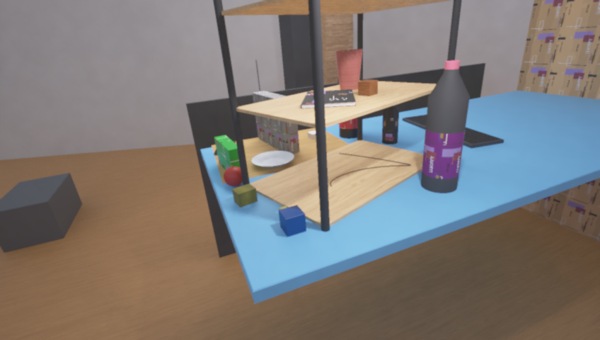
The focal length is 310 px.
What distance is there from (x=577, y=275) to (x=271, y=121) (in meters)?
1.597

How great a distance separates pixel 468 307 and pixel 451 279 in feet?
0.558

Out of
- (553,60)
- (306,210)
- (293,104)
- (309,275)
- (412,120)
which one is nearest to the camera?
(309,275)

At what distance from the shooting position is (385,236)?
0.625 metres

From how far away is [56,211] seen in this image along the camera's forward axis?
6.773 ft

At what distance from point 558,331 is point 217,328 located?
1.370m

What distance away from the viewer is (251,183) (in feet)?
2.935

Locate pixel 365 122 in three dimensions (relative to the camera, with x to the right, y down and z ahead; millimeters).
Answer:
(311, -227, 1456)

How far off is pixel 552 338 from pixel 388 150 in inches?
38.30

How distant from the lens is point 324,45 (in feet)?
7.135

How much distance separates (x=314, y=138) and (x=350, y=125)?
0.156 m

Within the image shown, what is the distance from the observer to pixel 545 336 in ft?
3.864

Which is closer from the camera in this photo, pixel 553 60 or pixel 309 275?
pixel 309 275

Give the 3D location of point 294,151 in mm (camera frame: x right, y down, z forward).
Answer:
(-19, -66, 1124)

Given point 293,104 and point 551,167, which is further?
point 551,167

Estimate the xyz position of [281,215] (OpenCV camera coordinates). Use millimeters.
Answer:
(-38, 97, 651)

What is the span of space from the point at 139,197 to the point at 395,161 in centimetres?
232.8

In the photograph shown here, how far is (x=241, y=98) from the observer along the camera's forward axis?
151.0 cm

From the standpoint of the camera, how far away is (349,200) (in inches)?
29.72

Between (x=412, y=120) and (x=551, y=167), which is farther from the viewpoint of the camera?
(x=412, y=120)

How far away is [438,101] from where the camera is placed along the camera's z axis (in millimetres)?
698

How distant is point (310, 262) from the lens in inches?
22.40

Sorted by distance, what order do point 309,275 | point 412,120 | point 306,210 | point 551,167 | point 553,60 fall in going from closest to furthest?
point 309,275 < point 306,210 < point 551,167 < point 412,120 < point 553,60
